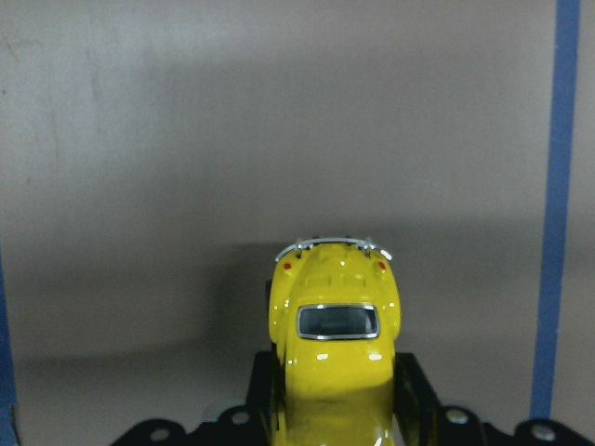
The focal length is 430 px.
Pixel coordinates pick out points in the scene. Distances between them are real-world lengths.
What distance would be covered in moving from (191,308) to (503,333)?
0.138 meters

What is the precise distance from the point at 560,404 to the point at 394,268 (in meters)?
0.103

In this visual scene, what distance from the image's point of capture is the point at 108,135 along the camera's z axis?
6.86 inches

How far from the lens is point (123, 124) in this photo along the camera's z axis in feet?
0.570

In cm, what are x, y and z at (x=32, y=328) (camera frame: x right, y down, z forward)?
(-11.5, 4.5, 18.5)

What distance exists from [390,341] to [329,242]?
1.59 inches

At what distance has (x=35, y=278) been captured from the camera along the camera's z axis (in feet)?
0.597

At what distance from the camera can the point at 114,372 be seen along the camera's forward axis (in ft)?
0.621

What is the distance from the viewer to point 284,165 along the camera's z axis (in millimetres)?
178

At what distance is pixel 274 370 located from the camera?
136 millimetres

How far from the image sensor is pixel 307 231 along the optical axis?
182mm

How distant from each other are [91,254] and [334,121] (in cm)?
11.5

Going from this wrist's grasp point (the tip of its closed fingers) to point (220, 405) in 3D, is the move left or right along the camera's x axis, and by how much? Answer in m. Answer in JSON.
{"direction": "left", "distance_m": 0.048}

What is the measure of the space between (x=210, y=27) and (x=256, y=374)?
0.131 meters

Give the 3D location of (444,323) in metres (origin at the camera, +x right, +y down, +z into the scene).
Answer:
(0.064, 0.044, 0.191)

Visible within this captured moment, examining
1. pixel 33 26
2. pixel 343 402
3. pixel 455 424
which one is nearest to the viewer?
pixel 455 424

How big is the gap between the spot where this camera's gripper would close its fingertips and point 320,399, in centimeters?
3.3

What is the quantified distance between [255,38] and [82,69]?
0.228ft

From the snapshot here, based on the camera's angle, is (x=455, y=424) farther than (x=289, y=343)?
No

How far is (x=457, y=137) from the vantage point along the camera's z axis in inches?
7.03

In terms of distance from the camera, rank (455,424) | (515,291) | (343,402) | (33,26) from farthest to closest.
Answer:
(515,291) > (33,26) > (343,402) > (455,424)

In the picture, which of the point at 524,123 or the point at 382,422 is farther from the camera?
the point at 524,123

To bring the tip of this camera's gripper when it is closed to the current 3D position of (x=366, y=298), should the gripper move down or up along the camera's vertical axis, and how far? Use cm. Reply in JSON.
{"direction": "up", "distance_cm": 3.4}

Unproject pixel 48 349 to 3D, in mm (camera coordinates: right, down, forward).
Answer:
(-109, 54, 187)

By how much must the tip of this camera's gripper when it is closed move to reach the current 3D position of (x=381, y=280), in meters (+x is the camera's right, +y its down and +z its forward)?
(0.015, -0.039, -0.015)

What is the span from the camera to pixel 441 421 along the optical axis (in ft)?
0.358

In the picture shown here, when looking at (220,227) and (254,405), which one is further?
(220,227)
